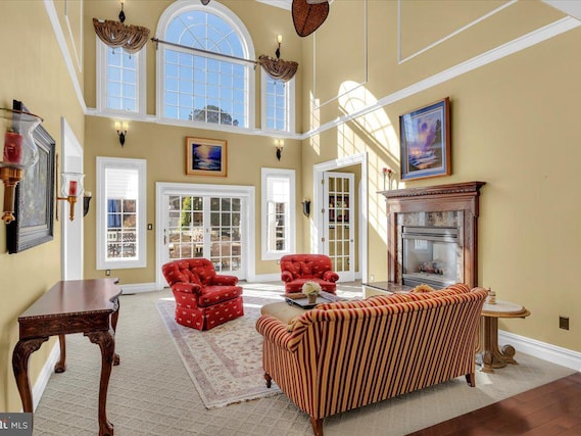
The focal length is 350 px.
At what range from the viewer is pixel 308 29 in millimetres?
3124

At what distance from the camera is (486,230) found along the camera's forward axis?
14.2 feet

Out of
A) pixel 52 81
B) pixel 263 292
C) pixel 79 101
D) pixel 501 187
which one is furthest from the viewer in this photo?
pixel 263 292

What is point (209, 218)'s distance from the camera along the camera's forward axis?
7.67m

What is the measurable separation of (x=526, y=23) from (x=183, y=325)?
5.48 meters

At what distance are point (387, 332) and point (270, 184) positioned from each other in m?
6.10

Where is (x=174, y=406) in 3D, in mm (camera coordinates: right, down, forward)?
(-909, 1473, 2751)

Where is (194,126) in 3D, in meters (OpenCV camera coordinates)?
(-2.04, -1.96, 7.50)

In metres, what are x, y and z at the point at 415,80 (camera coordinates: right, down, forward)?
(1.85, -2.05, 5.26)

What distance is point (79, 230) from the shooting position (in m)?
5.97

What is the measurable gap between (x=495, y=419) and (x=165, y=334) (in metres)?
3.62

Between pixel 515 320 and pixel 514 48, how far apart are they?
10.1 ft

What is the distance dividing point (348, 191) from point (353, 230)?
3.04 ft

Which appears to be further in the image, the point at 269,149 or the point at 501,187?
the point at 269,149

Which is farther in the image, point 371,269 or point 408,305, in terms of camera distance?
point 371,269

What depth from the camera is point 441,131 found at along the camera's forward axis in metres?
4.86

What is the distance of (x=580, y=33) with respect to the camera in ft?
11.3

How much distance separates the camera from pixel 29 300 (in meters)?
2.65

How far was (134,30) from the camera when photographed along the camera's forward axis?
6.54 metres

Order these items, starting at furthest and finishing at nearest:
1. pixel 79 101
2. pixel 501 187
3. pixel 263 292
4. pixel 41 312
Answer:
pixel 263 292 > pixel 79 101 > pixel 501 187 > pixel 41 312

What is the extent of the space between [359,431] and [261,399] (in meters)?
0.83

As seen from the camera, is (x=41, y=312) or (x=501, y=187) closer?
(x=41, y=312)

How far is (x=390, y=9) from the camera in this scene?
570cm
